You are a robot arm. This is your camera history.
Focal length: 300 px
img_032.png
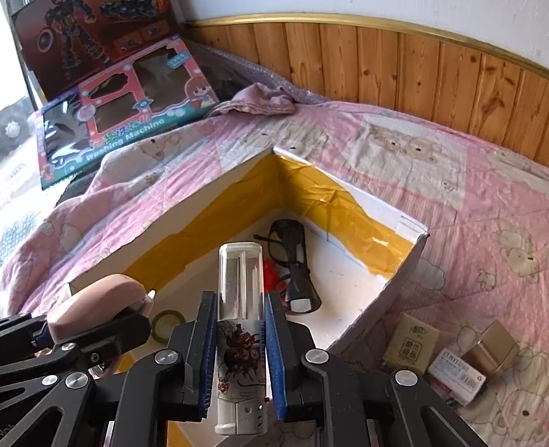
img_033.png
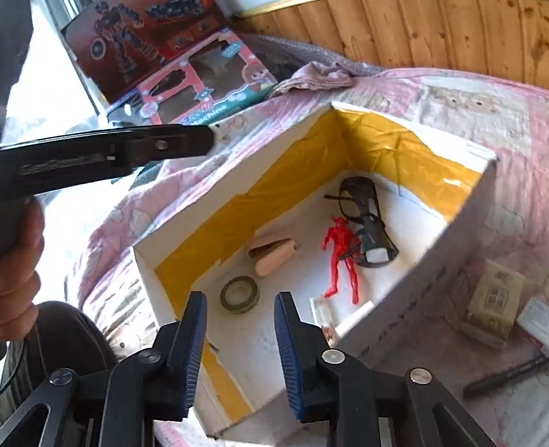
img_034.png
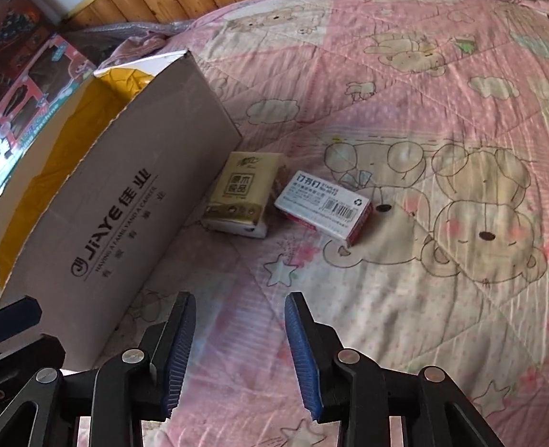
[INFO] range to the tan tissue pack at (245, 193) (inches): 9.4
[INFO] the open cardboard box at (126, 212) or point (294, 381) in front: point (294, 381)
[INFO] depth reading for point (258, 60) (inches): 15.4
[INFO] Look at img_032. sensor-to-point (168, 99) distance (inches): 24.7
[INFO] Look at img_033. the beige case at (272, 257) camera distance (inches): 13.8
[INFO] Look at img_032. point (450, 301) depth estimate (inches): 12.8
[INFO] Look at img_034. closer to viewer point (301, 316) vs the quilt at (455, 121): point (301, 316)
